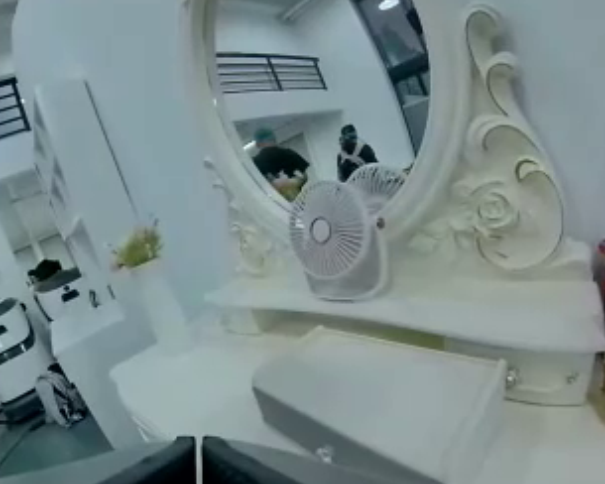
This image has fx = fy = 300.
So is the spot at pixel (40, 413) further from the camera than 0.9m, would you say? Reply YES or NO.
YES
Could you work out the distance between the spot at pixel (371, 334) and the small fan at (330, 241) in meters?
0.149
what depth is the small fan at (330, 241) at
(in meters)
0.466
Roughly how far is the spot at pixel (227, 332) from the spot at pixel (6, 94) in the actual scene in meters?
4.087
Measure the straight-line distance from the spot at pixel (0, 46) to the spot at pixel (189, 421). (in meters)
5.242
